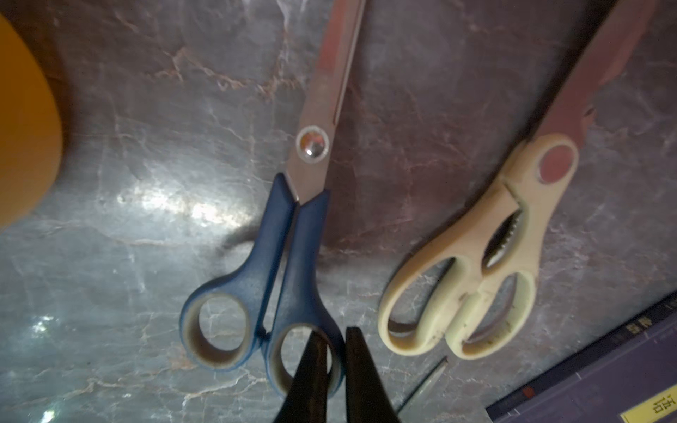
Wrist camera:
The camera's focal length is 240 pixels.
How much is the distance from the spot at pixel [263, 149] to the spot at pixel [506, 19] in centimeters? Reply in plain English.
Approximately 10.0cm.

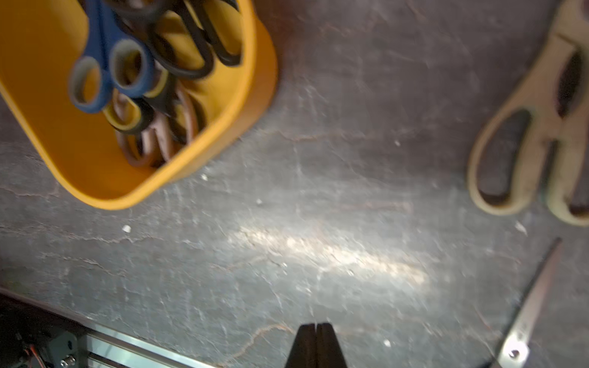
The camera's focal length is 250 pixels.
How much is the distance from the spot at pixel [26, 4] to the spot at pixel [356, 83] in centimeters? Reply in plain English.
Approximately 23.8cm.

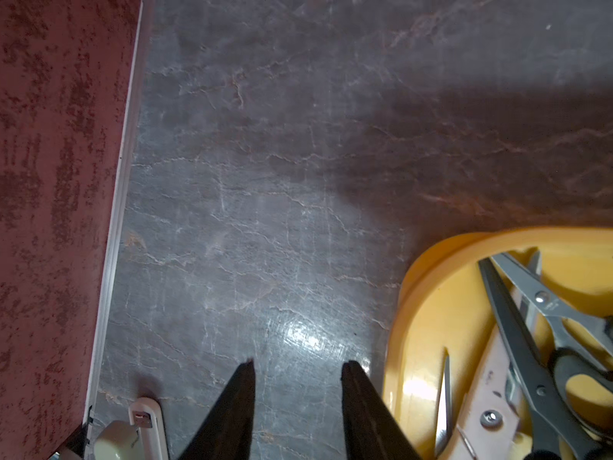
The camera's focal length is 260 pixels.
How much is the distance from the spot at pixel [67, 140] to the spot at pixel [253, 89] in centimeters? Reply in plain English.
Approximately 17.5cm.

